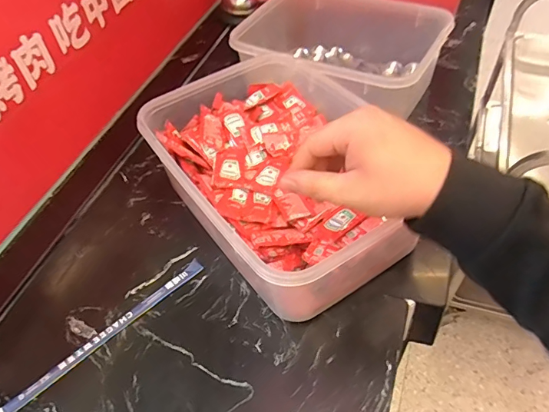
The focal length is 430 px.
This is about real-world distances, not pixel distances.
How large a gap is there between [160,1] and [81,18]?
37.2 cm

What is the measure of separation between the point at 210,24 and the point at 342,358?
2.546 ft

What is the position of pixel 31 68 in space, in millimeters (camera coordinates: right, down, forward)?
(-309, -171, 563)

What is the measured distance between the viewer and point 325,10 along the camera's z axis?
2.615ft

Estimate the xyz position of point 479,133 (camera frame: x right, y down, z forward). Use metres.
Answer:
(0.858, -0.293, 1.849)

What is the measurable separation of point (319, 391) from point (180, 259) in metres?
0.235

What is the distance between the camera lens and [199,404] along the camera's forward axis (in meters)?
0.414

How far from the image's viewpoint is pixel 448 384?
1.519 metres

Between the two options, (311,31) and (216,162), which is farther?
(311,31)

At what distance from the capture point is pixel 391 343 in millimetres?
443

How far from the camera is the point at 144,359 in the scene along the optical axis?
0.449 meters

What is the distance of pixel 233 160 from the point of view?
0.543 metres

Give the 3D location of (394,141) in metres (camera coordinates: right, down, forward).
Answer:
(0.089, -0.046, 0.327)

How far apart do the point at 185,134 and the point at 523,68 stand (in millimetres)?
1460

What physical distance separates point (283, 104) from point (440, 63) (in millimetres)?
350

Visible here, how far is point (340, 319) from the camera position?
464 millimetres

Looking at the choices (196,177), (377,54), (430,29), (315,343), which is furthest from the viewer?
(377,54)

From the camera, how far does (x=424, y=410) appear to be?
1451mm

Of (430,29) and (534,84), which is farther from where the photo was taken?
(534,84)

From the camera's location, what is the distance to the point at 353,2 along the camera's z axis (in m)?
0.771

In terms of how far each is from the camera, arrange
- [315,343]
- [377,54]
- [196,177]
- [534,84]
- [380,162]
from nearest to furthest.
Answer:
1. [380,162]
2. [315,343]
3. [196,177]
4. [377,54]
5. [534,84]

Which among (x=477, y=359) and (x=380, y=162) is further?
(x=477, y=359)

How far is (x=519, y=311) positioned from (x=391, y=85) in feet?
1.185
